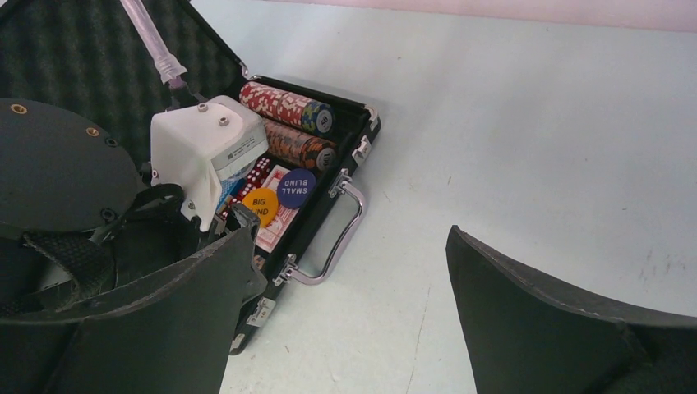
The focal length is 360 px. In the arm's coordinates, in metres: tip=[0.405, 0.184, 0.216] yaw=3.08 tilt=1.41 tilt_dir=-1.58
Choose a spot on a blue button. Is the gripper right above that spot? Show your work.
Blue button: pixel (296, 185)
Where the gripper would land: (419, 319)
Error right in the picture ≈ -0.116 m
Error up in the picture ≈ 0.142 m
Picture right, in the arm's axes = (cos(yaw), sin(yaw)) = (cos(3.08), sin(3.08)) = (-0.998, 0.062)
Picture up, in the arm's axes = (-sin(yaw), cos(yaw)) = (-0.062, -0.998)
Move = error right · picture right + error up · picture up = -0.116 · (-0.998, 0.062) + 0.142 · (-0.062, -0.998) = (0.107, -0.149) m
Target = tip + move = (0.405, 0.184) + (0.107, -0.149) = (0.512, 0.035) m
Length of the move = √(0.107² + (-0.149)²) = 0.183 m
Lined up (within 0.02 m)? 0.183 ≥ 0.02, so no
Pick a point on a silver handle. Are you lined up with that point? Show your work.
Silver handle: pixel (342, 188)
Where the gripper would land: (419, 319)
Error right in the picture ≈ -0.064 m
Error up in the picture ≈ 0.131 m
Picture right, in the arm's axes = (cos(yaw), sin(yaw)) = (cos(3.08), sin(3.08)) = (-0.998, 0.062)
Picture up, in the arm's axes = (-sin(yaw), cos(yaw)) = (-0.062, -0.998)
Move = error right · picture right + error up · picture up = -0.064 · (-0.998, 0.062) + 0.131 · (-0.062, -0.998) = (0.056, -0.135) m
Target = tip + move = (0.405, 0.184) + (0.056, -0.135) = (0.461, 0.049) m
Length of the move = √(0.056² + (-0.135)²) = 0.146 m
Lined up (within 0.02 m)? 0.146 ≥ 0.02, so no
